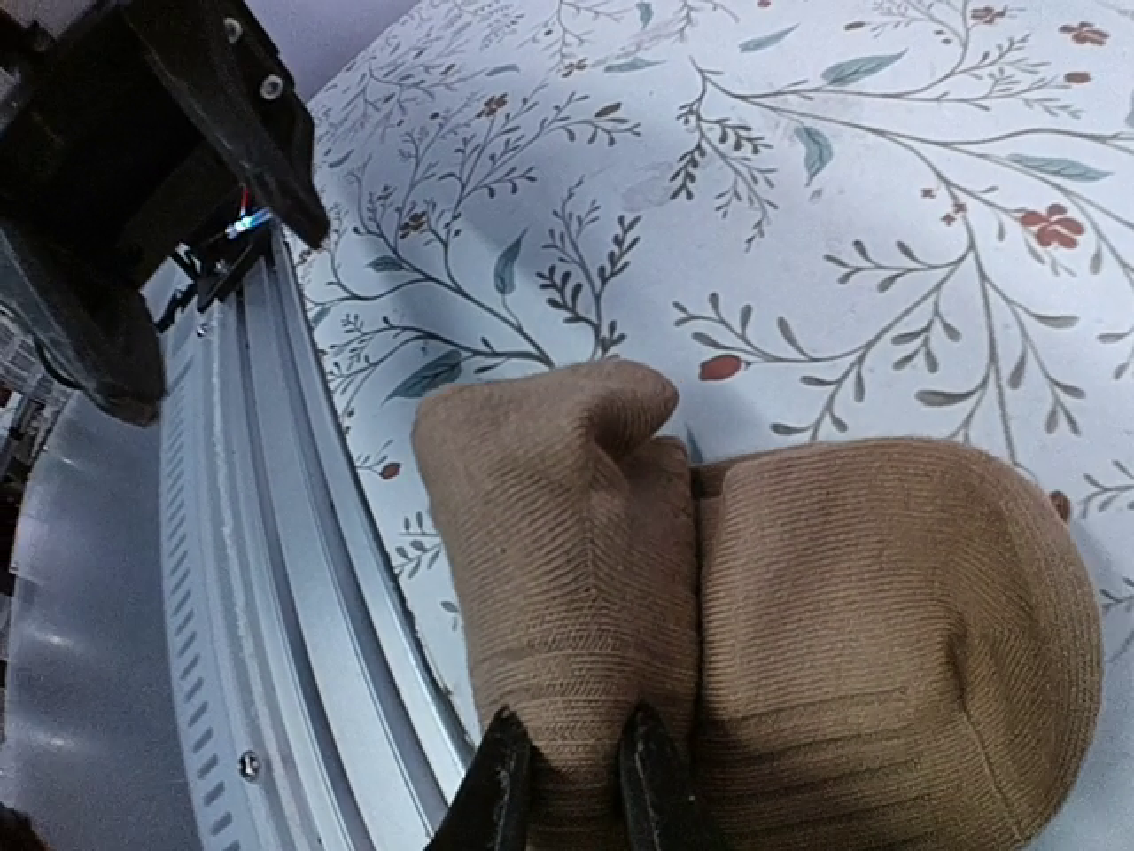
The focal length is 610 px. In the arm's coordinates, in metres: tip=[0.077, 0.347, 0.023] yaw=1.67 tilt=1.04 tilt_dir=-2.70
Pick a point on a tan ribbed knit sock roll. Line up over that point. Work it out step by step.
Tan ribbed knit sock roll: at (560, 497)
Where the gripper would land: (578, 730)
Offset right in the picture ≈ 0.010 m (measured in the arm's xy plane; from this camera angle, the point appears left of the landing spot)
Offset up in the picture ≈ 0.035 m
Picture right, in the arm's axes = (cos(yaw), sin(yaw)) = (cos(1.67), sin(1.67)) = (-0.099, 0.995)
Picture up, in the arm's axes = (-sin(yaw), cos(yaw)) = (-0.995, -0.099)
Move = offset right · picture right + offset up · picture up = 0.010 · (-0.099, 0.995) + 0.035 · (-0.995, -0.099) = (-0.036, 0.006) m
Target = tip + move = (0.077, 0.347) + (-0.036, 0.006) = (0.041, 0.353) m
Length of the move = √((-0.036)² + 0.006²) = 0.036 m
Already lined up (within 0.02 m)? 0.036 ≥ 0.02, so no
